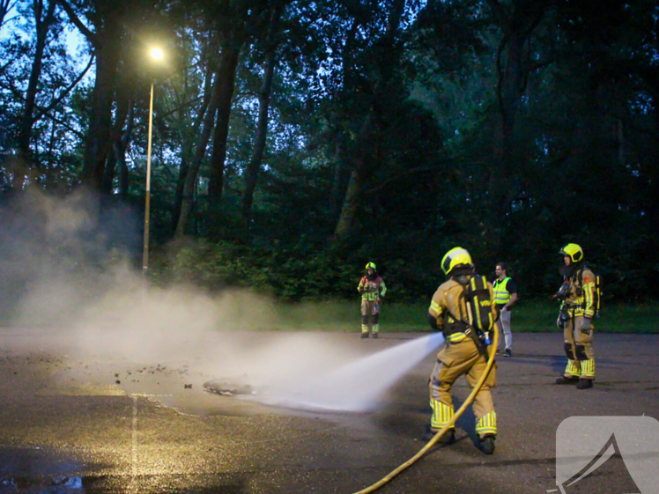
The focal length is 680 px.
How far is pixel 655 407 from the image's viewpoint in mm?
8401

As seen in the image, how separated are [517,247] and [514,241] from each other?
0.59 meters

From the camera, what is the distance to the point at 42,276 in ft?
79.9

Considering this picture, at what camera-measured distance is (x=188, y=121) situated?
153 ft

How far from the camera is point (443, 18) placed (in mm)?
30166

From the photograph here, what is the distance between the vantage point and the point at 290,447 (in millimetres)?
6186

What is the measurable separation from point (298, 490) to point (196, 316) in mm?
16833

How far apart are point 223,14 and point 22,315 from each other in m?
13.9

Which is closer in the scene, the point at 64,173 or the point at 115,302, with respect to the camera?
the point at 115,302

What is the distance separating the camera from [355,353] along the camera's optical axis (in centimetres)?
1295

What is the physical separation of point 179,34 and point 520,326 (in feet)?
74.0

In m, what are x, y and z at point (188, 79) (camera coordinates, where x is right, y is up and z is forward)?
(-9.62, 11.37, 46.39)

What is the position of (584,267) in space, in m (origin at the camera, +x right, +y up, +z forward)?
(3.59, -0.29, 9.75)

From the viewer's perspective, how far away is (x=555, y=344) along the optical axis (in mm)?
15391

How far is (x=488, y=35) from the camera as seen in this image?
44.7 metres

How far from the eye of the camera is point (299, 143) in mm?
44714

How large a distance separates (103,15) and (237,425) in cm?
2161

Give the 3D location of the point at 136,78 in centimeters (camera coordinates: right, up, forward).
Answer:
(-909, 794, 3214)

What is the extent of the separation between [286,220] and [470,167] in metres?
9.23

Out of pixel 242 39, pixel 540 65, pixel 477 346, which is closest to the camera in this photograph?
pixel 477 346

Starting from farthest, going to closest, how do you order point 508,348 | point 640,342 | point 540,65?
point 540,65 > point 640,342 > point 508,348

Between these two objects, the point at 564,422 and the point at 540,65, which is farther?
the point at 540,65
